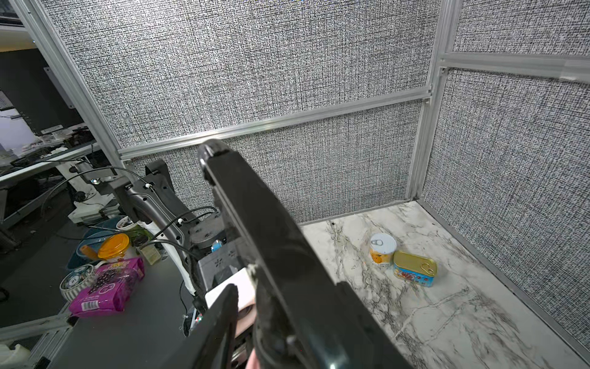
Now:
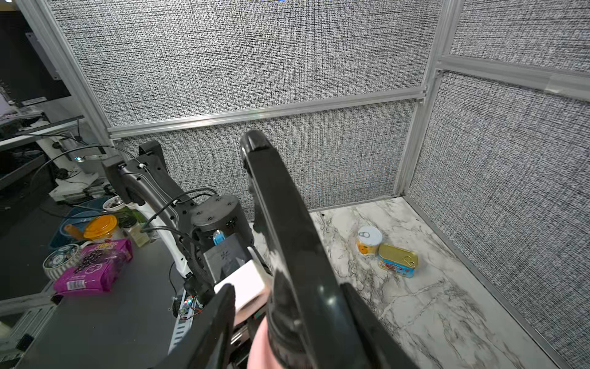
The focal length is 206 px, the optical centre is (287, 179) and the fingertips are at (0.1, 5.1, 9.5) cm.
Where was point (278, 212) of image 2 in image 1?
[253, 221]
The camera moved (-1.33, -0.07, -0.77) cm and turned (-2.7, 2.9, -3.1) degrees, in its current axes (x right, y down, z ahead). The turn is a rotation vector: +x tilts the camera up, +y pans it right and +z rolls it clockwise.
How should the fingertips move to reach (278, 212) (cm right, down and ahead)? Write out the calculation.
In image 1: (253, 221)
Lens distortion: small
Corrected for the turn = (253, 221) rotated by (2.7, -2.9, 3.1) degrees = (241, 209)
Disparity in x = 241 − 278 = -37 px
Pixels from centre = 241 − 287 = -46 px
Depth = (focal length × move right − pixels from centre × move ahead) ÷ disparity = (206 × (-1.33) − (-46) × (-0.77)) ÷ (-37) = (-273.98 − 35.42) ÷ (-37) = -309.4 ÷ (-37) = 8.4 cm
Right of the camera = (x − centre x) × depth ÷ focal length = (278 − 287) × 8.4 ÷ 206 = -0.4 cm
Down from the camera = (y − centre y) × depth ÷ focal length = (212 − 179) × 8.4 ÷ 206 = 1.3 cm
Offset = (right, down, depth) − fingertips = (-0.4, 1.3, 8.4) − (0.1, 5.1, 9.5) = (-0.5, -3.8, -1.1) cm
If I closed now, would that point be between the fingertips? no
